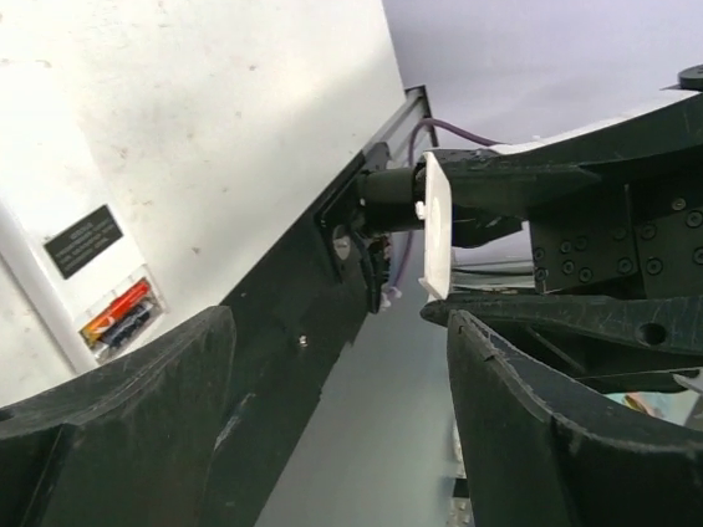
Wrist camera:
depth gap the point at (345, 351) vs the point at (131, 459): 40.3 cm
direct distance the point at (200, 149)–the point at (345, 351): 23.3 cm
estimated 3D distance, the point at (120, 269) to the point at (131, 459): 18.0 cm
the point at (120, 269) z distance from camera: 24.7 cm
